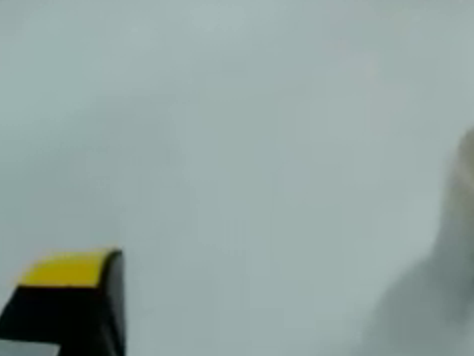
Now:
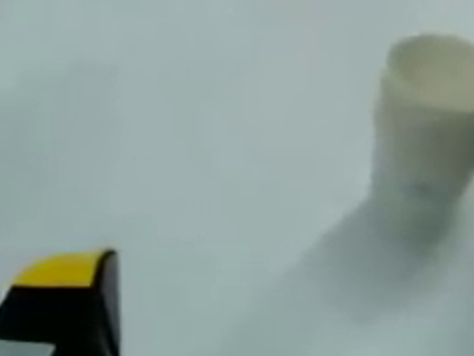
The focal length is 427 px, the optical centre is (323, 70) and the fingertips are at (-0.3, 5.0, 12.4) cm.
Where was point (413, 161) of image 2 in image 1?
out of view
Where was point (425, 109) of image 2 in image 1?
out of view
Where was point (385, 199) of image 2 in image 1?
[447, 262]
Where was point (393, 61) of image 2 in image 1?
[463, 151]
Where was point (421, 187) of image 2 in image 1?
out of view
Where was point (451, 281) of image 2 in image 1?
out of view
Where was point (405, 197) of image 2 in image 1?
[466, 262]
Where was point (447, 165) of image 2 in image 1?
out of view
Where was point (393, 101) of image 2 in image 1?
[463, 185]
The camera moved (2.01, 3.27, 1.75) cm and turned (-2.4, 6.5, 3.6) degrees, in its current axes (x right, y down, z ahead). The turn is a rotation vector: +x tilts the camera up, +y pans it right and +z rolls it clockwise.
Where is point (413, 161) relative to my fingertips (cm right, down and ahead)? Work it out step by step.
Match in image 1: out of view, so can't triangulate
Depth by eye ~ 21.2 cm
Right of the camera ~ 4.6 cm
Down from the camera ~ 4.7 cm
From the fingertips = (right, down, depth) - fingertips = (4.6, 4.7, 21.2) - (-0.3, 5.0, 12.4) = (4.9, -0.3, 8.8) cm
If I closed now, would that point be between the fingertips? no
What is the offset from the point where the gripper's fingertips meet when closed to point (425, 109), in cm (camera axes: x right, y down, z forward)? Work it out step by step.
Match in image 1: out of view, so can't triangulate
Depth by eye ~ 19.3 cm
Right of the camera = (x - centre x) * depth / focal length = (425 - 323) * 19.3 / 427 = 4.6 cm
Down from the camera = (y - centre y) * depth / focal length = (109 - 70) * 19.3 / 427 = 1.8 cm
From the fingertips = (right, down, depth) - fingertips = (4.6, 1.8, 19.3) - (-0.3, 5.0, 12.4) = (4.9, -3.2, 6.9) cm
If I closed now, would that point be between the fingertips? no
